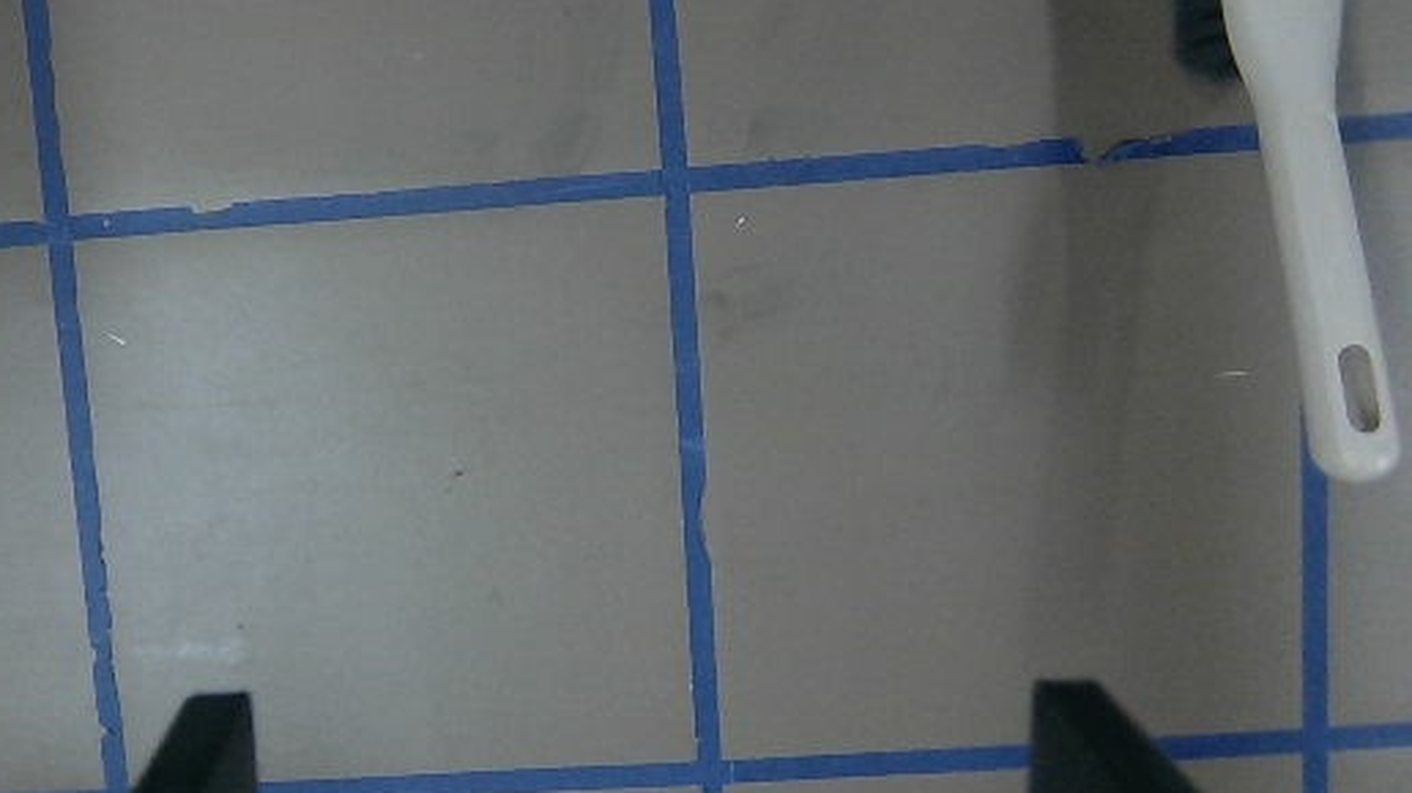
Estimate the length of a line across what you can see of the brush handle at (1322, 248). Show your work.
True size ≈ 12.3 cm
Edges: (1300, 107), (1360, 479)
Size in pixels = sqrt((1360 - 1300)^2 + (479 - 107)^2) = 377 px
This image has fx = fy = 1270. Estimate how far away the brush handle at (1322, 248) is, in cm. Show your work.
Distance from the camera = focal length * true size / size in pixels = 1270 * 12.3 / 377 = 41.4 cm
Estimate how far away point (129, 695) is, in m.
0.519
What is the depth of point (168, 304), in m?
0.501
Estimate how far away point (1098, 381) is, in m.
0.489
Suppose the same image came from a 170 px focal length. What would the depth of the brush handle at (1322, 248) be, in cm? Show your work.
Distance from the camera = focal length * true size / size in pixels = 170 * 12.3 / 377 = 5.5 cm
